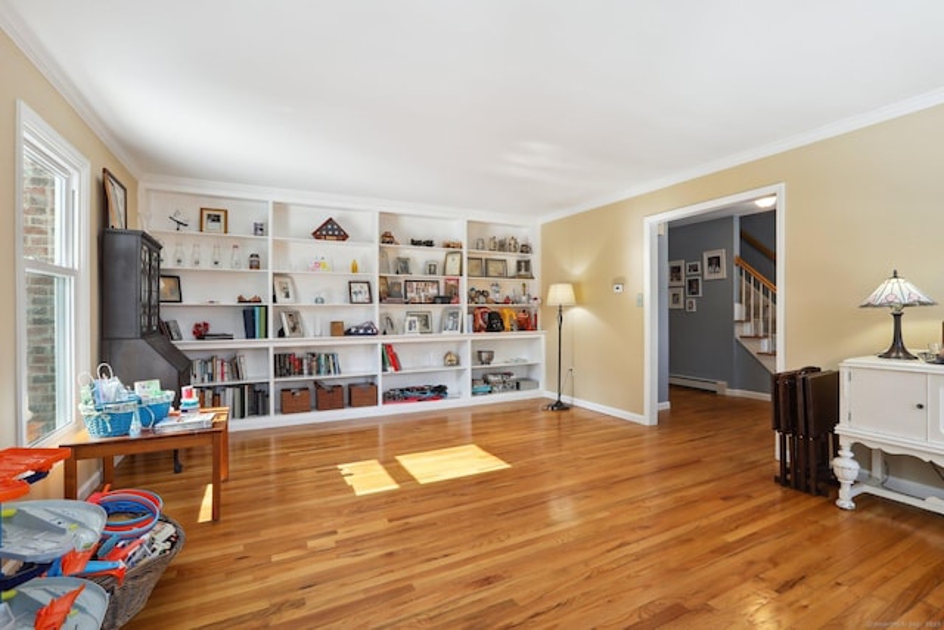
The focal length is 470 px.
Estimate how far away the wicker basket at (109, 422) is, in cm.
244.1
